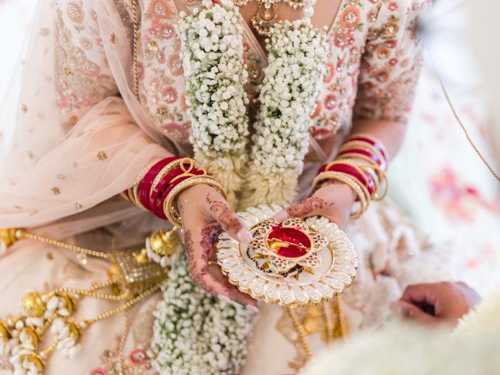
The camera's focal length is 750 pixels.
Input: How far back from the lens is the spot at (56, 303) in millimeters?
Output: 861
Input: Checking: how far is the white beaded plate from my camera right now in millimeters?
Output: 745
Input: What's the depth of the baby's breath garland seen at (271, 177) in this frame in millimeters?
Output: 853
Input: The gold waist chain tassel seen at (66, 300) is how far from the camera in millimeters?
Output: 869
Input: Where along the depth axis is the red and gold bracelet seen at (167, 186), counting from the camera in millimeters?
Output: 836
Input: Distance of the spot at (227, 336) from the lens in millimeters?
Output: 838
